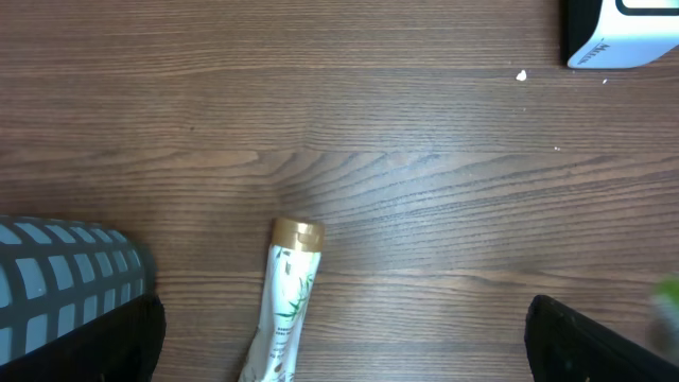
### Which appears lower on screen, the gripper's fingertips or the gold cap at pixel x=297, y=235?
The gripper's fingertips.

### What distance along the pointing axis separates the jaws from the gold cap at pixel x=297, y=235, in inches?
Approximately 7.3 inches.

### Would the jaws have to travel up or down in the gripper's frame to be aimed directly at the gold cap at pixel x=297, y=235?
Down.

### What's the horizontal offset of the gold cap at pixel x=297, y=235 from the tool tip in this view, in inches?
Left 1.5 inches.

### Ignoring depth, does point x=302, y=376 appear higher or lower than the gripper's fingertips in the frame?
Lower.

